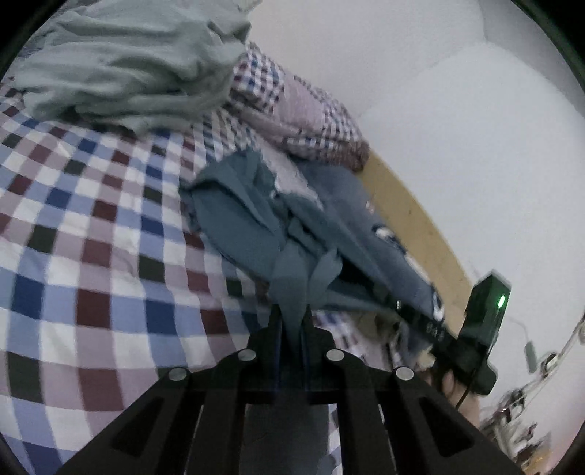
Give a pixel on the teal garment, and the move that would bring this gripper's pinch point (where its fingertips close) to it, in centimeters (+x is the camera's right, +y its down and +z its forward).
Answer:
(256, 219), offset (-3.0, -6.8, 8.5)

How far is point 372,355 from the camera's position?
39.6 centimetres

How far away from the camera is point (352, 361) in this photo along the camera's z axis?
0.072 meters

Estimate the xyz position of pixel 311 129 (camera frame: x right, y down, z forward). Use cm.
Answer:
(9.5, -49.6, 79.7)

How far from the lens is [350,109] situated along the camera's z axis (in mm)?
1246

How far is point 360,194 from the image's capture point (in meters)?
0.974

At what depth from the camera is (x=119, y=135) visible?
201 millimetres

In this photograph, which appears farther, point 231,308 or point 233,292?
point 233,292

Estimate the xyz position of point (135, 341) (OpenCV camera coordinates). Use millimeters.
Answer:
(-94, 54, 108)

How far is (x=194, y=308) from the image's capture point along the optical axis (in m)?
0.164

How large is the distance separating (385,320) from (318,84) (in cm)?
129.2

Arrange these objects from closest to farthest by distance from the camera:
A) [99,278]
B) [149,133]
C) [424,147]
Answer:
[99,278]
[149,133]
[424,147]

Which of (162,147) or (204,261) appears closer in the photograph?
(204,261)

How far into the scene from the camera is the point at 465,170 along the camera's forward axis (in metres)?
0.858

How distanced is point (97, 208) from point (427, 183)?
1286 millimetres

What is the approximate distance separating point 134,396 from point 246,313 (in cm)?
14.2

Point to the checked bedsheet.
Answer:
[91, 238]

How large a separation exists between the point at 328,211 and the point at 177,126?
0.691m

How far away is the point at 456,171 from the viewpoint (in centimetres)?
89.1
